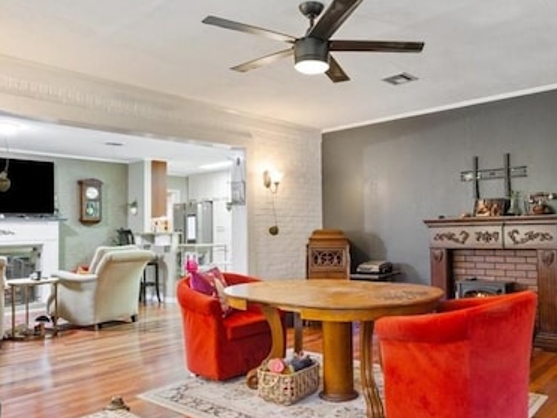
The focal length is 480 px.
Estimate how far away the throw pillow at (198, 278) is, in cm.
394.7
